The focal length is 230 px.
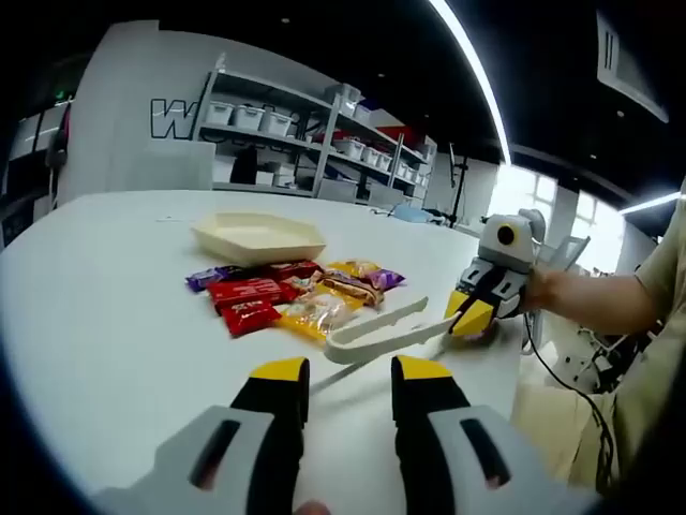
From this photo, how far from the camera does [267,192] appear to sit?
2.35 meters

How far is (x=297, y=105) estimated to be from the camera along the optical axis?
222.7cm

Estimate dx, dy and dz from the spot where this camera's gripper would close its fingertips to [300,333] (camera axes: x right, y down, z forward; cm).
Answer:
(-3.4, 0.9, 4.5)

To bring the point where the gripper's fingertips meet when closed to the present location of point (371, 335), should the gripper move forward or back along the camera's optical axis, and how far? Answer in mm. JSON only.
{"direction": "forward", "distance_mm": 66}

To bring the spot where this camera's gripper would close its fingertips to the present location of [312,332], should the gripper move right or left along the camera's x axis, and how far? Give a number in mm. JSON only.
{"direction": "left", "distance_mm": 24}

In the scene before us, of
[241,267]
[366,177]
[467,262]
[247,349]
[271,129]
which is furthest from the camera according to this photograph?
[366,177]

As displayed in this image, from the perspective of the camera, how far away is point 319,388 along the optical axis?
0.12m

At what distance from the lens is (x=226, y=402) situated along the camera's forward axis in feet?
0.30

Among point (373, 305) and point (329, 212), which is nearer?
point (373, 305)

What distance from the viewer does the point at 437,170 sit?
183.15 inches

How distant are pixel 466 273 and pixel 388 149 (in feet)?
12.59

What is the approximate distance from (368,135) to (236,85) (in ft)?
6.74

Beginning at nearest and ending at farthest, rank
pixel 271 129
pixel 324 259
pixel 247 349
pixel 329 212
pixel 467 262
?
pixel 247 349
pixel 324 259
pixel 467 262
pixel 329 212
pixel 271 129

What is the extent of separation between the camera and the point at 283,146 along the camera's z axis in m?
2.36

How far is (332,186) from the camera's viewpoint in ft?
8.36

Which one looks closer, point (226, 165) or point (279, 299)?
point (279, 299)

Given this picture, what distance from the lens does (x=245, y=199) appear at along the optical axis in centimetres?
80.7

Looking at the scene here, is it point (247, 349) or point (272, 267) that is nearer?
point (247, 349)

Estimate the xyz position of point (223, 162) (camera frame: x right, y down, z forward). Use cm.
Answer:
(-125.9, -97.3, 190.7)

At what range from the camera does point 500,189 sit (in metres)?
4.17

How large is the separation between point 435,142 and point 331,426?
543.2 centimetres

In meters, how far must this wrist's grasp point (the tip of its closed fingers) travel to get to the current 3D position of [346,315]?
0.08

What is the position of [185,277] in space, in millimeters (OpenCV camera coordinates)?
(-163, 19, 187)

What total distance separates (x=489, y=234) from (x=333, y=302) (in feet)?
0.66

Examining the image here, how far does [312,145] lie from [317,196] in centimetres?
59.7

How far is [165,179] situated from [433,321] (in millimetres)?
1221

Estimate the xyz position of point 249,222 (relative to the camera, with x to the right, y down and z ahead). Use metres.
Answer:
(-0.186, -0.067, 0.397)
